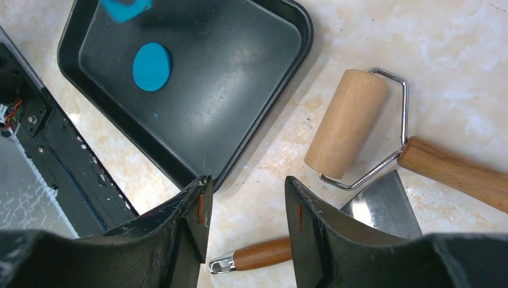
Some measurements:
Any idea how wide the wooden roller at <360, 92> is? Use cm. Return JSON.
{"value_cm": 3.9}

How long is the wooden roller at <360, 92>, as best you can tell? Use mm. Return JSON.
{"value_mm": 93}

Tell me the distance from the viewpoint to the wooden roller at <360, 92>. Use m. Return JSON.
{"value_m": 0.218}

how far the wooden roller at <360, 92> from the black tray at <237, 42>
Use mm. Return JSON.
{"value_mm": 158}

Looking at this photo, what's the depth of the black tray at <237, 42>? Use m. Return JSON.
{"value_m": 0.302}

